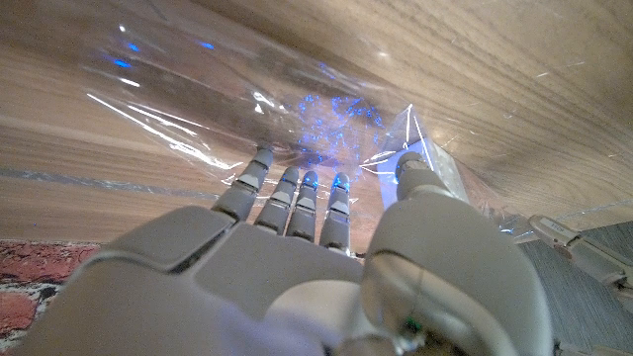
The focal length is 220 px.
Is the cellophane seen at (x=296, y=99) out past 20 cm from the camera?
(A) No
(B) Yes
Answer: A
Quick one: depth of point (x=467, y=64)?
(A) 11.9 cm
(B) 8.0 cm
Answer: A
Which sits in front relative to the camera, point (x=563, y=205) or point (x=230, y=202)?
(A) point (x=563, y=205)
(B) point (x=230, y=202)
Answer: B
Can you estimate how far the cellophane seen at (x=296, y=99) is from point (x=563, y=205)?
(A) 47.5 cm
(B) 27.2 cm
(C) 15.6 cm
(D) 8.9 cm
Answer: A
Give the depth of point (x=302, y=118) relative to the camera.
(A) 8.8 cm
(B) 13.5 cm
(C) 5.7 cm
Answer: B
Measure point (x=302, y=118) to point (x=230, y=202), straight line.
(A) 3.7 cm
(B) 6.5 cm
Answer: B
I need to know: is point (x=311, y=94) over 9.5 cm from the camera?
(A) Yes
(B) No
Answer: A
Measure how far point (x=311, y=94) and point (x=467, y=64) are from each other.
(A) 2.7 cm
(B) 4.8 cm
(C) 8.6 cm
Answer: C
